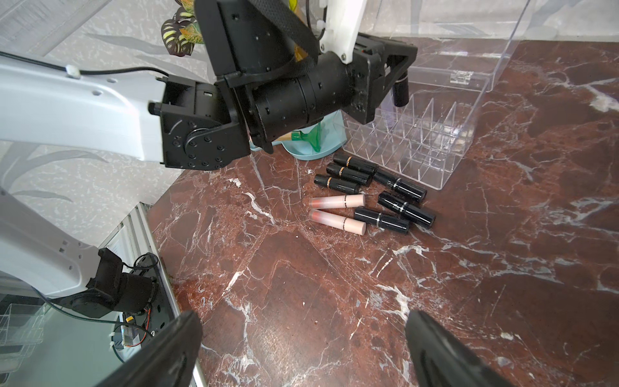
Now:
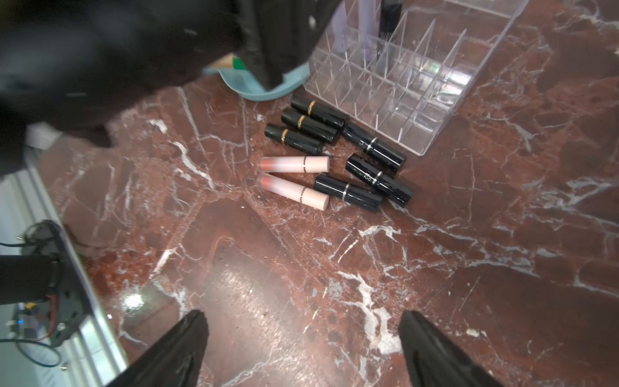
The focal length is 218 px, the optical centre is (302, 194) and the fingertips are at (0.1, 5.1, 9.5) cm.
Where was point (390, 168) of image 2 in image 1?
[414, 199]
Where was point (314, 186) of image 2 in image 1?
[353, 217]
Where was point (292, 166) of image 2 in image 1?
[335, 202]
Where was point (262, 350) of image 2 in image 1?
[314, 355]
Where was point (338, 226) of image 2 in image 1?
[375, 247]
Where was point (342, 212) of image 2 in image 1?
[377, 236]
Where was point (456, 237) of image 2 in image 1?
[478, 252]
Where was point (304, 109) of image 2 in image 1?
[343, 162]
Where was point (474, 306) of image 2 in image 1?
[504, 311]
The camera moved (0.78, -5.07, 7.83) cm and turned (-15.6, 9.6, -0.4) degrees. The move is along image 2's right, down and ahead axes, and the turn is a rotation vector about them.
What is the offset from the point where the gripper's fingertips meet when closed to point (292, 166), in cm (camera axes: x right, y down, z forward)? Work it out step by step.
In image 1: (335, 202)
Lens distortion: small, but non-square pixels can throw off triangulation
Depth by eye ≈ 26.6 cm
Right of the camera = (x - centre x) × depth / focal length = (292 - 302) × 26.6 / 218 = -1.2 cm
Down from the camera = (y - centre y) × depth / focal length = (166 - 194) × 26.6 / 218 = -3.4 cm
Offset = (right, down, depth) - fingertips = (-1.2, -3.4, 26.6) - (0.1, 5.1, 9.5) = (-1.3, -8.5, 17.1) cm
Between the fingers? no
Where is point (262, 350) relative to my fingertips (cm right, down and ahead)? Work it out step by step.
In image 1: (314, 355)
Lens distortion: small
With the camera's turn undone = (314, 355) rotated by (15.6, -9.6, 0.4) degrees = (277, 277)
Parallax in y = 277 - 350 = -73 px
Pixels from centre = 277 - 194 = 83 px
Depth = (focal length × move down - pixels from centre × move ahead) / parallax = (218 × (-5.07) - 83 × 7.83) / (-73) = (-1105.26 - 649.89) / (-73) = -1755.15 / (-73) = 24.0 cm
Right of the camera ≈ -4.4 cm
Down from the camera ≈ 15.9 cm
Offset = (right, down, depth) - fingertips = (-4.4, 15.9, 24.0) - (0.1, 5.1, 9.5) = (-4.5, 10.8, 14.5) cm
Between the fingers? no
